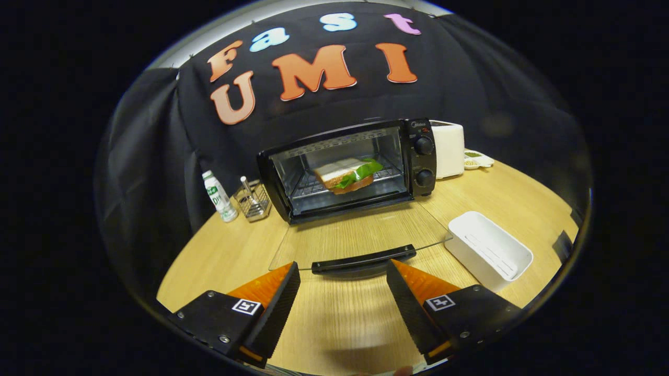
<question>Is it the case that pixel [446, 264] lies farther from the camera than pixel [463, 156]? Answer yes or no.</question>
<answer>no</answer>
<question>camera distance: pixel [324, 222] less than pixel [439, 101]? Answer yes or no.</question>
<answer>yes</answer>
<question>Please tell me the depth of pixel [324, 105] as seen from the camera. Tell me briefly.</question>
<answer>Roughly 65.1 cm.</answer>
